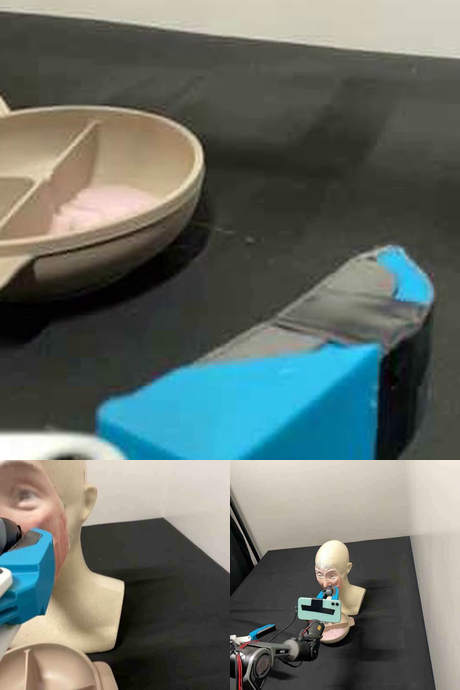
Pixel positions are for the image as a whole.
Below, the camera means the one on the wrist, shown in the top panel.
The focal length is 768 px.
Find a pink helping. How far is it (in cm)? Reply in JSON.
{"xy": [102, 207], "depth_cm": 40.6}
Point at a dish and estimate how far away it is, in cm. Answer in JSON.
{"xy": [39, 189], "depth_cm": 36.9}
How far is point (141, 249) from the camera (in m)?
0.343
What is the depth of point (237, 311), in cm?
35.9
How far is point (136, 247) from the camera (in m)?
0.339
